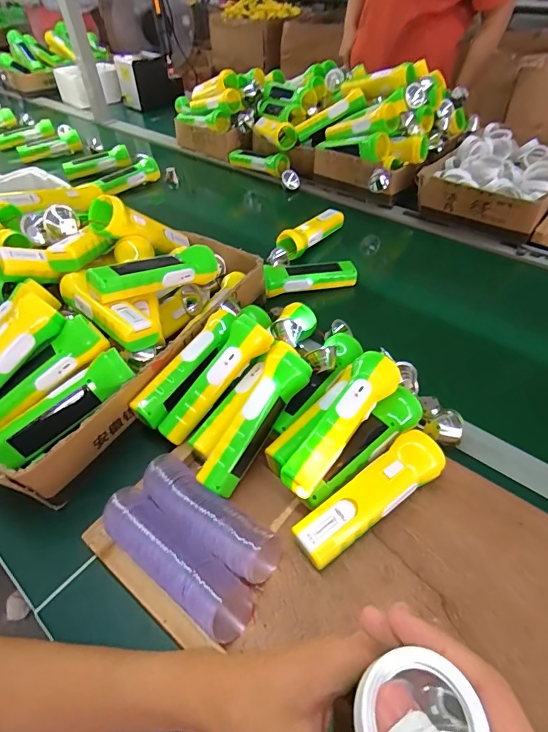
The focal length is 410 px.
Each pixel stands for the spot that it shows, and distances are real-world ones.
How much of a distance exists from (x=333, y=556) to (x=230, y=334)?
254 mm

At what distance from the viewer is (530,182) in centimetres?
76.0

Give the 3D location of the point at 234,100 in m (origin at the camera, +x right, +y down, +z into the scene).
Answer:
(-0.101, -0.667, 1.044)

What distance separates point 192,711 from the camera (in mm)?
252

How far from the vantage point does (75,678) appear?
282 millimetres

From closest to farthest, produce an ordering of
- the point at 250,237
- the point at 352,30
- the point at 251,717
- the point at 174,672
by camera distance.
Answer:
the point at 251,717 → the point at 174,672 → the point at 250,237 → the point at 352,30

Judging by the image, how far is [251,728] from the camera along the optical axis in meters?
0.232

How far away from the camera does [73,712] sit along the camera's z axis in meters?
0.274

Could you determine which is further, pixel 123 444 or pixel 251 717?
pixel 123 444

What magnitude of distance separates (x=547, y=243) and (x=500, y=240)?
0.079 meters

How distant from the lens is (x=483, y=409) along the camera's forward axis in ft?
1.818

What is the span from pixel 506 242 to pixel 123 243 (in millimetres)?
663

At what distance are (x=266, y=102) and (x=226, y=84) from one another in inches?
4.24

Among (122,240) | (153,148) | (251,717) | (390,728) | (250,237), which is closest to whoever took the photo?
(390,728)

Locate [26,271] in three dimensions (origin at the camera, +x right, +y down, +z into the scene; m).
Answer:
(-0.304, -0.115, 0.509)

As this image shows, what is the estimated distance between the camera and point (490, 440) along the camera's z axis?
474mm

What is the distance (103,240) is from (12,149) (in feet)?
3.082

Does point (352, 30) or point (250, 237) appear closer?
point (250, 237)

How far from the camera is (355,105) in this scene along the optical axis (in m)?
0.914

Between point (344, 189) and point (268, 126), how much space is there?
275 mm

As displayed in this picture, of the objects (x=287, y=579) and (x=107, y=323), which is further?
(x=107, y=323)

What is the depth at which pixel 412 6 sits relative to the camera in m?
1.216

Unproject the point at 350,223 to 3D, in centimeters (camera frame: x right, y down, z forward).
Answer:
(17.1, -31.6, 92.0)
